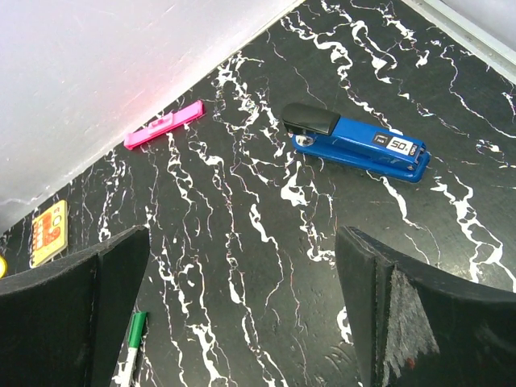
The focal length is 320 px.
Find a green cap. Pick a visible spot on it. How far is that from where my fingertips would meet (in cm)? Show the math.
Where the fingertips would meet: pixel (241, 232), depth ≈ 14.9 cm
Green cap: pixel (139, 318), depth ≈ 39.0 cm
Ahead = object depth - fingertip depth = 39.0 - 14.9 = 24.1 cm
Right of the fingertips ≈ -14.0 cm
Down from the fingertips ≈ 13.4 cm
Total distance = sqrt(ahead^2 + right^2 + down^2) = sqrt(24.1^2 + (-14.0)^2 + 13.4^2) = 30.9 cm
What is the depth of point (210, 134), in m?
0.471
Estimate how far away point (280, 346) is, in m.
0.305
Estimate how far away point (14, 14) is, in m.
0.409
